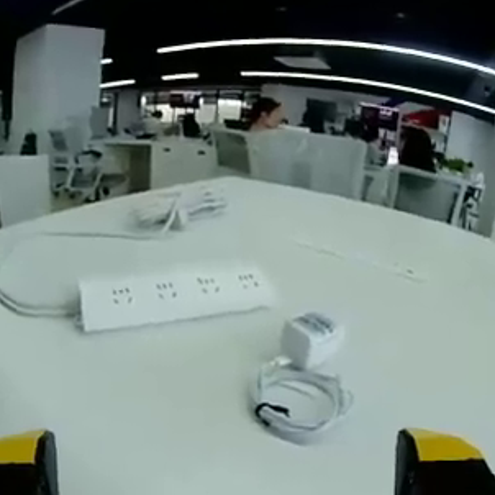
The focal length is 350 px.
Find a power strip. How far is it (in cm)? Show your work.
Pixel: (199, 290)
Edges: (80, 307), (269, 283)
Apparent size = √((269 − 80)² + (307 − 283)²) = 191 px
Physical size ≈ 20.3 cm
Distance from the camera = focal length × physical size ÷ apparent size = 350 × 20.3 ÷ 191 = 37.2 cm
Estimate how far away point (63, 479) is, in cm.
17.4
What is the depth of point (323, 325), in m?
0.291
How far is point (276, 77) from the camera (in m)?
4.567
